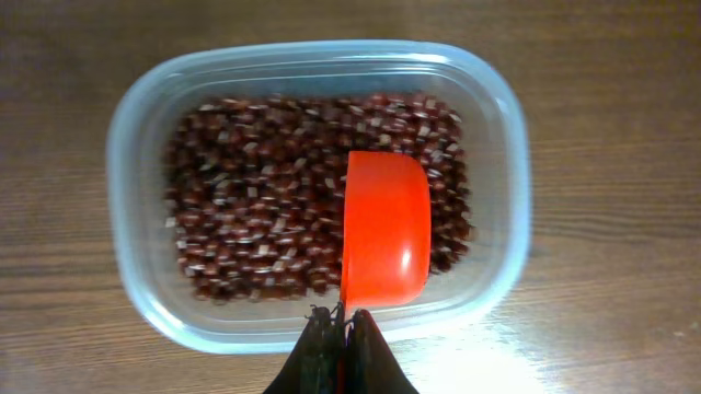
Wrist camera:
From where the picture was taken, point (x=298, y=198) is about 16.0 cm away.
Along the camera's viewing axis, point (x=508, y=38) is 21.7 cm out.
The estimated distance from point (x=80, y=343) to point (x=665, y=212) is 36.9 cm.
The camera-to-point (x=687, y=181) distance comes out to 23.1 cm.
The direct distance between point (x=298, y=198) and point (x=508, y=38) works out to 16.6 cm.
